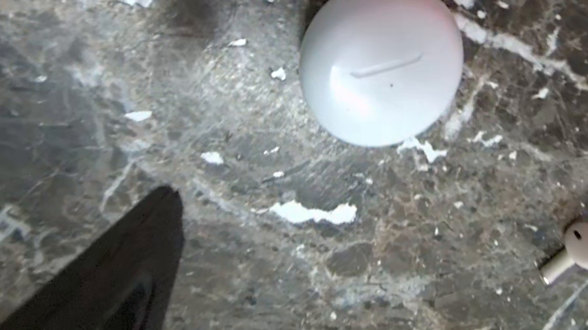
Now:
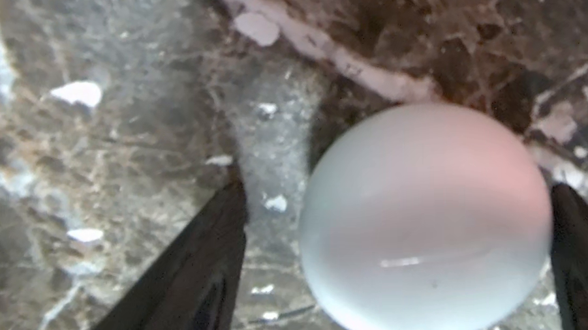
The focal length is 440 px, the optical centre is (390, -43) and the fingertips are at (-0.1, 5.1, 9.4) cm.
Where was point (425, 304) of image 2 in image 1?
[387, 100]
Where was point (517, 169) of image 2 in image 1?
[435, 7]
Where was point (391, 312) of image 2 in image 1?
[365, 108]
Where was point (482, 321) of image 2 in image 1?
[424, 112]
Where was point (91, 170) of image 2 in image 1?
[144, 59]
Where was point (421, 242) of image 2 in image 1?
[379, 55]
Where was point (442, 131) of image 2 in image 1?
out of view
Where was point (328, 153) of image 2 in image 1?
[312, 23]
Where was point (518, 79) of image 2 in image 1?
out of view
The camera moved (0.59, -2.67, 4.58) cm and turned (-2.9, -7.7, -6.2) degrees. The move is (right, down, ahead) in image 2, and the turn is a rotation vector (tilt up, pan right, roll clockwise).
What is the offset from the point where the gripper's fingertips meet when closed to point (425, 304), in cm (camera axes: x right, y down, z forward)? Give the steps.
Same point in image 1: (387, 100)
Lens distortion: small
Without the rotation = (387, 100) rotated by (2.9, 7.7, 6.2) degrees = (432, 79)
Parallax in y = 79 - 304 = -225 px
Pixels from centre = 79 - (-43) = 122 px
Depth = (focal length * move down - pixels from centre * move ahead) / parallax = (440 * (-2.67) - 122 * 4.58) / (-225) = (-1174.8 - 558.76) / (-225) = -1733.56 / (-225) = 7.7 cm
Right of the camera: about 0.6 cm
Down from the camera: about 5.7 cm
Offset = (right, down, depth) - fingertips = (0.6, 5.7, 7.7) - (-0.1, 5.1, 9.4) = (0.7, 0.6, -1.7) cm
Between the fingers? yes
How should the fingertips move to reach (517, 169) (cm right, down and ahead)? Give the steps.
Same point in image 1: (435, 7)
Lens distortion: small
Without the rotation = (435, 7) rotated by (2.9, 7.7, 6.2) degrees = (491, -7)
Parallax in y = -7 - 169 = -176 px
Pixels from centre = -7 - (-43) = 36 px
Depth = (focal length * move down - pixels from centre * move ahead) / parallax = (440 * (-2.67) - 36 * 4.58) / (-176) = (-1174.8 - 164.88) / (-176) = -1339.68 / (-176) = 7.6 cm
Right of the camera: about 2.2 cm
Down from the camera: about 3.4 cm
Offset = (right, down, depth) - fingertips = (2.2, 3.4, 7.6) - (-0.1, 5.1, 9.4) = (2.3, -1.7, -1.8) cm
Between the fingers? no
